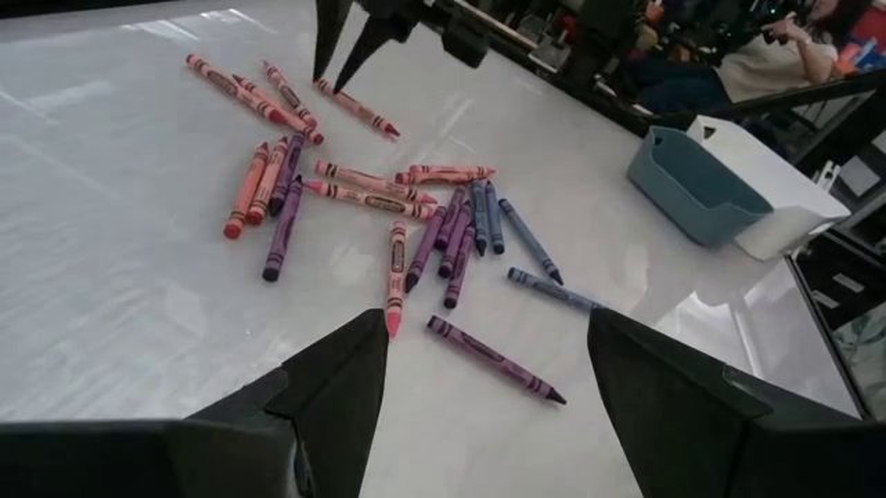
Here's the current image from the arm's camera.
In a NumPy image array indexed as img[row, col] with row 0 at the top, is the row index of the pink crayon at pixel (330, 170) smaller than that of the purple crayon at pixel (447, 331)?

yes

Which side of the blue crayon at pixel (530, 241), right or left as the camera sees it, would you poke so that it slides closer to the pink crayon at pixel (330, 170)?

right

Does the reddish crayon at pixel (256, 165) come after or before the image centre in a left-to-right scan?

before

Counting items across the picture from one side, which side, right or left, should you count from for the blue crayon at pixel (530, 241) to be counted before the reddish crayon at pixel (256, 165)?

right

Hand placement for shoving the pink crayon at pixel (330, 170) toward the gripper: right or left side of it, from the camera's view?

left

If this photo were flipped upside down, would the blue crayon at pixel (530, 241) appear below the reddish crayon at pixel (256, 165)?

no

